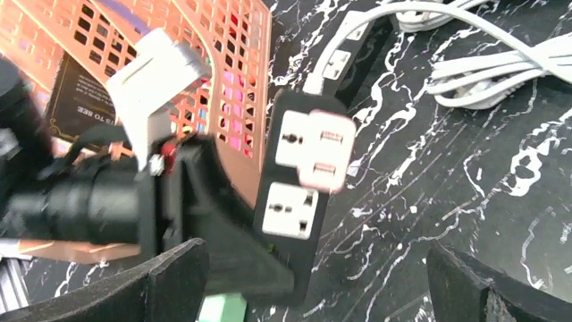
Q1. Who's closer to the camera, the black power strip or the pink plug? Return JSON.
A1. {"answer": "pink plug"}

Q2. To pick up the pink plug, how wide is it across, in centimeters? Return JSON.
A2. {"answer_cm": 2.6}

Q3. Sanity check: how long is the pink plug really, in centimeters? Return JSON.
A3. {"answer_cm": 4.4}

